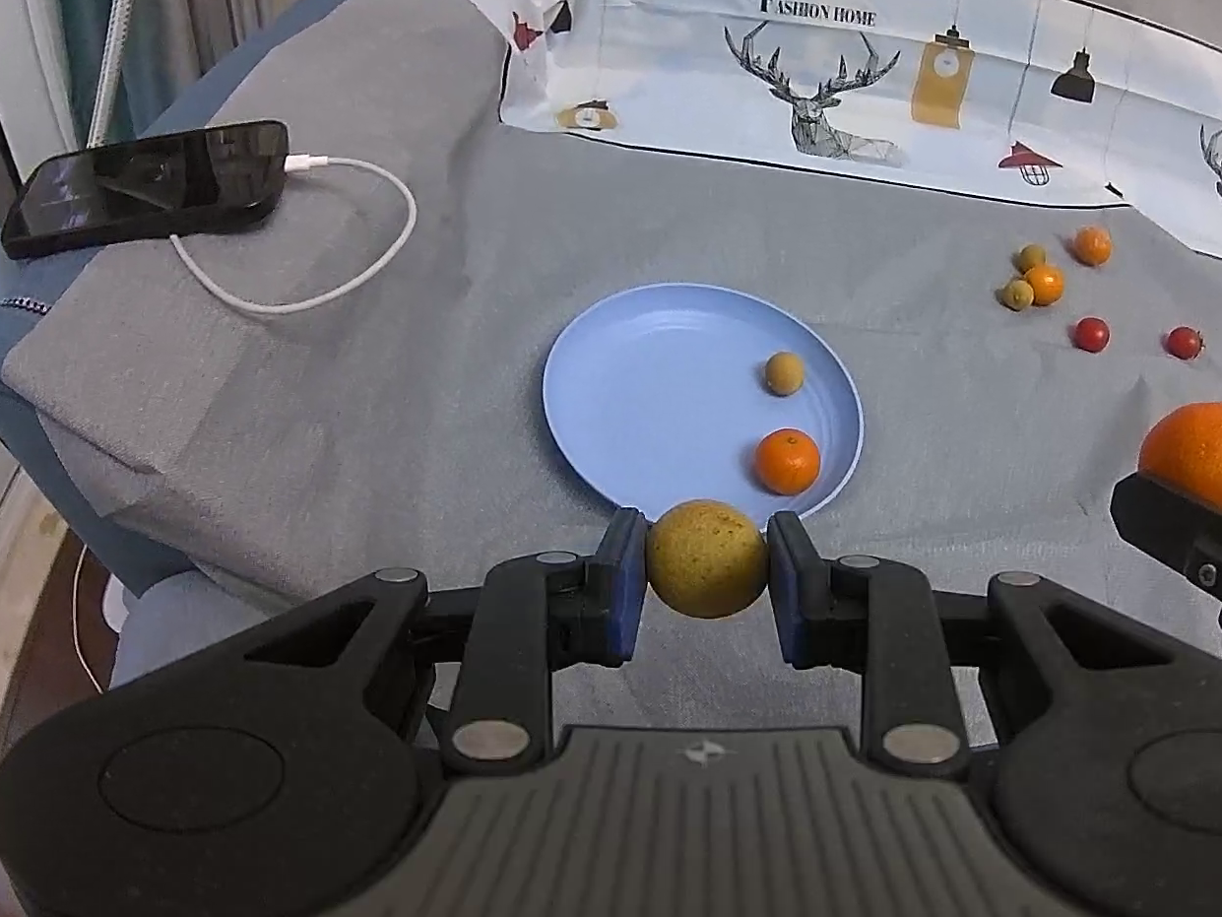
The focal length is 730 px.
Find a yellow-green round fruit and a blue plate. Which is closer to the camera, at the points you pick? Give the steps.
Yellow-green round fruit: pixel (705, 559), depth ≈ 12.6 cm
Blue plate: pixel (634, 402), depth ≈ 44.4 cm
Depths: 12.6 < 44.4
Answer: yellow-green round fruit
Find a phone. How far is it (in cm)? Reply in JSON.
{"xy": [152, 185], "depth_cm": 26.6}
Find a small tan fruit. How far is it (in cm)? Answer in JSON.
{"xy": [784, 372], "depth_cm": 46.3}
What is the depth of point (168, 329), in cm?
23.9
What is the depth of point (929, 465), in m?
0.46
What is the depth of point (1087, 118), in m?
0.75
